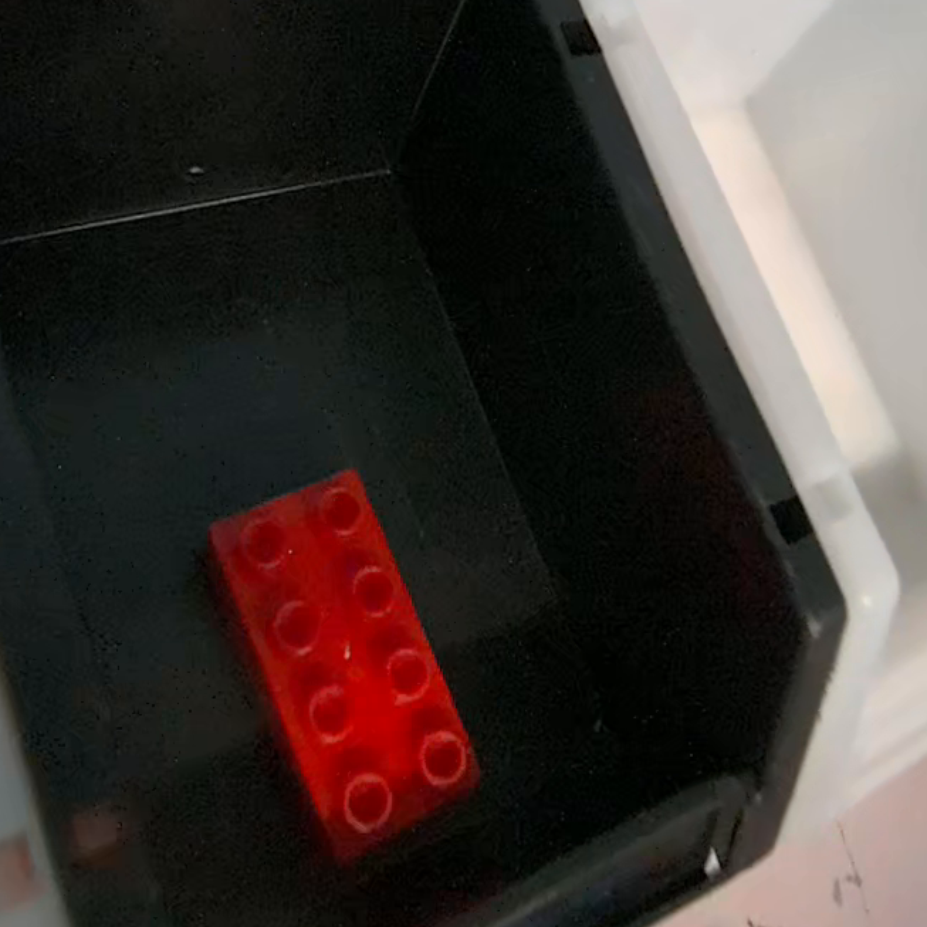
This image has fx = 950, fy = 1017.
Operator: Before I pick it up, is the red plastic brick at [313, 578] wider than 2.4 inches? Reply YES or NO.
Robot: NO
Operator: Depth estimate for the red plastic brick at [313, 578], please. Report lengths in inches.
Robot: The red plastic brick at [313, 578] sits about 7.3 inches away.
